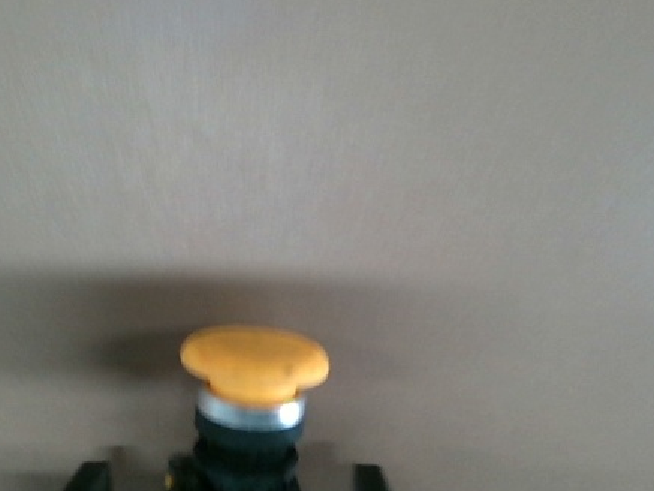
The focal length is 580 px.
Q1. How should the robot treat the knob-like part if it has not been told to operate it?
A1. Keep clear and avoid bumping it.

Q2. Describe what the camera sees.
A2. A plain, greyish-beige surface fills most of the view. Near the bottom is a yellow-orange mushroom-shaped knob with a silver ring and a black base, and dark shadows fall around it. Small black parts poke in along the bottom edge, and the picture is a little blurry.

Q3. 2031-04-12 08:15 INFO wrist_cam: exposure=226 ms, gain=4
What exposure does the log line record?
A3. The log line records an exposure of 226 ms.

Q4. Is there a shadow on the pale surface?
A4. Yes, there is.

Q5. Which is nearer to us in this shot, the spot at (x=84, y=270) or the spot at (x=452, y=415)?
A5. the spot at (x=84, y=270)

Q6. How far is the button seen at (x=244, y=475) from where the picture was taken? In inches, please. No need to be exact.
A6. 5 in

